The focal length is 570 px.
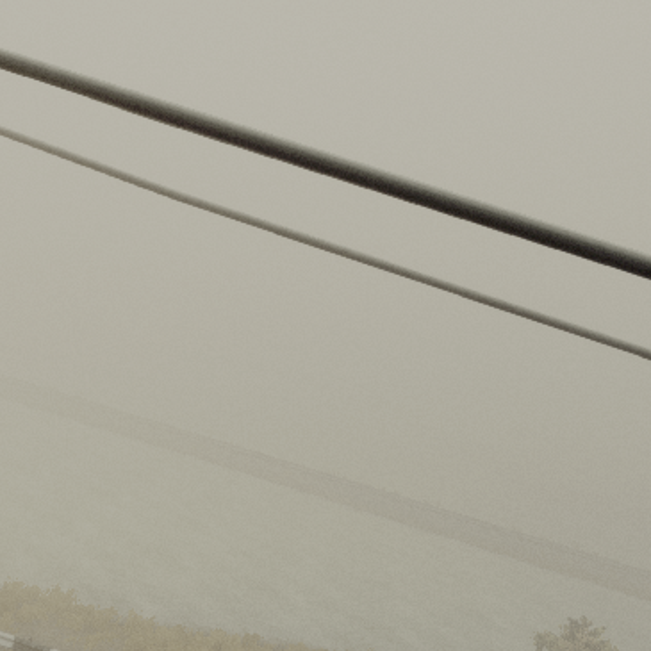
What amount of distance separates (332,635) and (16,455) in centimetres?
2245

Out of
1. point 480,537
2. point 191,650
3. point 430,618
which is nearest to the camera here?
point 191,650

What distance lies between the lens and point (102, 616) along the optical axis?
19478 mm

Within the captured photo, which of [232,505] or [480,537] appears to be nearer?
[232,505]

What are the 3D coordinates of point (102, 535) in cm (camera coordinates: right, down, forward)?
(-1033, 945, 2777)

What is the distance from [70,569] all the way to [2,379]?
3095cm

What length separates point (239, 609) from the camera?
24.6 meters

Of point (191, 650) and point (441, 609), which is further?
point (441, 609)

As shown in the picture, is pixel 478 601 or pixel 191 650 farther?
pixel 478 601

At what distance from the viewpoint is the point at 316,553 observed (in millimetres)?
33514

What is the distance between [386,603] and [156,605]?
11717 millimetres

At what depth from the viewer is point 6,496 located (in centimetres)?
2896

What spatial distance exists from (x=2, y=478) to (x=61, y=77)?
34387 mm

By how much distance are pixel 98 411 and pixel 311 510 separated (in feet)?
64.7

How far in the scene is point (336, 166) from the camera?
194cm

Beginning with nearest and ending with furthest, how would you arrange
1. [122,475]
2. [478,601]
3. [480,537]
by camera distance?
[478,601]
[122,475]
[480,537]

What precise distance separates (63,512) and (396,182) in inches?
1244
